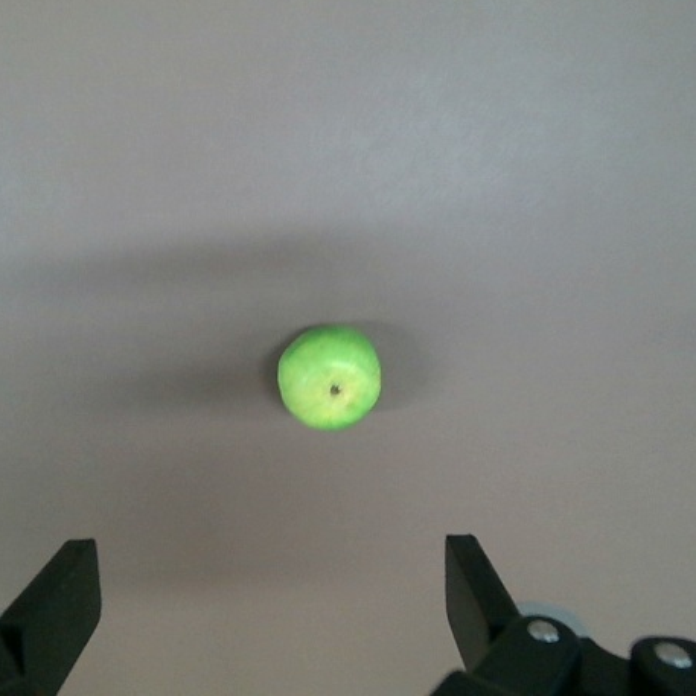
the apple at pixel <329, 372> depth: 417 mm
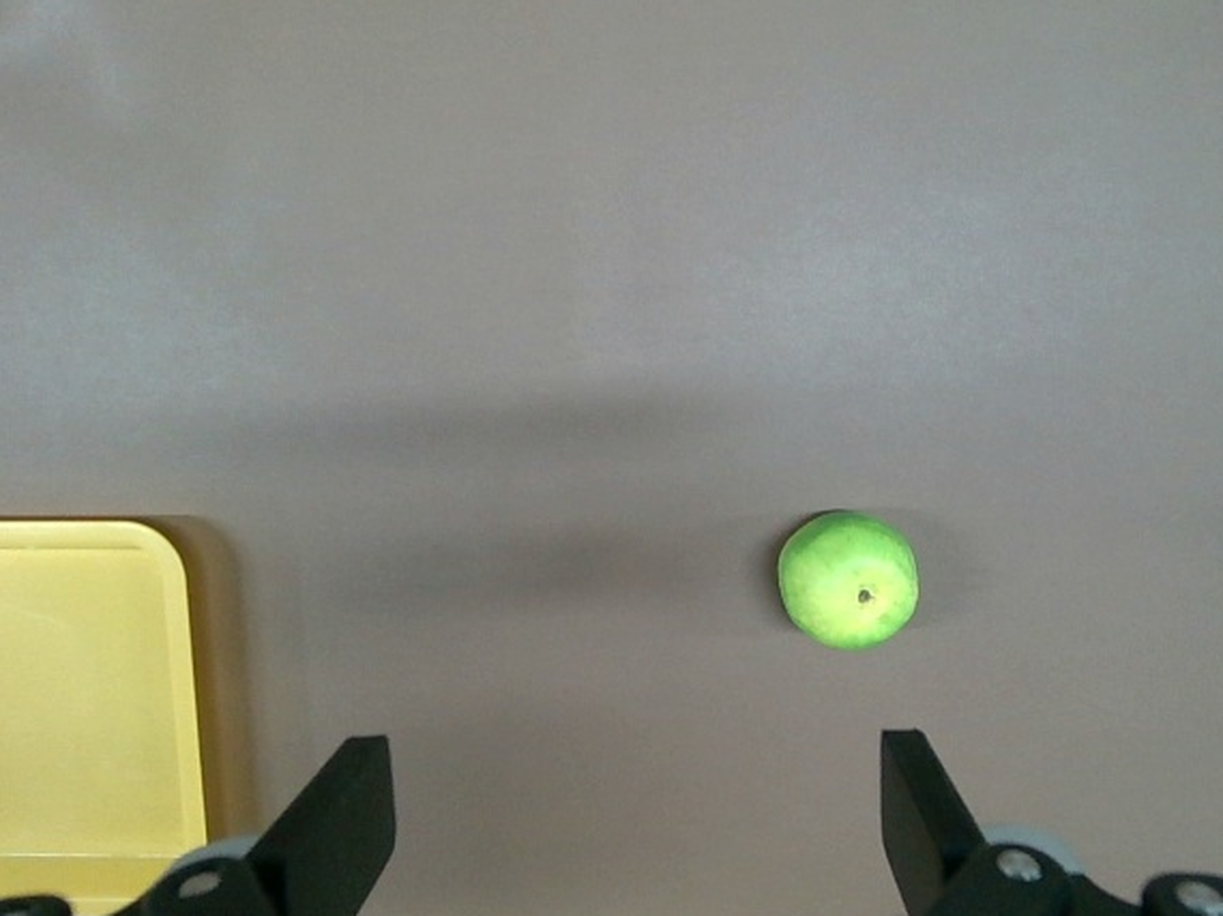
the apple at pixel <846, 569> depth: 452 mm
